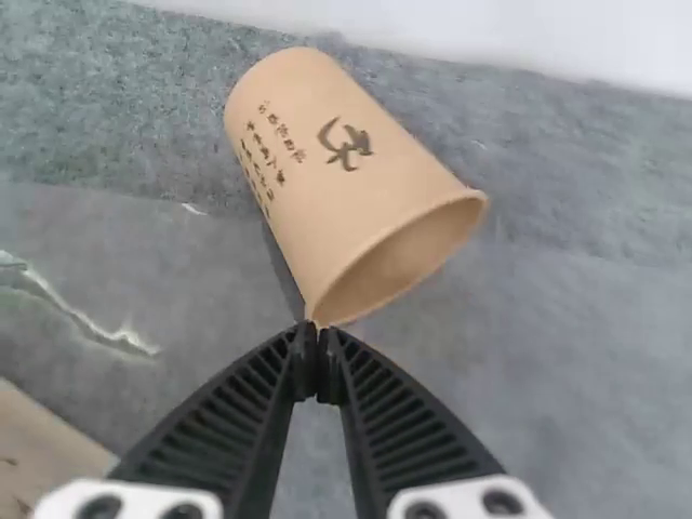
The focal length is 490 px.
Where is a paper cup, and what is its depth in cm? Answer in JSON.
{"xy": [346, 195], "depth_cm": 14.4}
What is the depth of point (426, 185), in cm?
14.2
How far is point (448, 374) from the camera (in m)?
0.203
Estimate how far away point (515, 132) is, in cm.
24.2
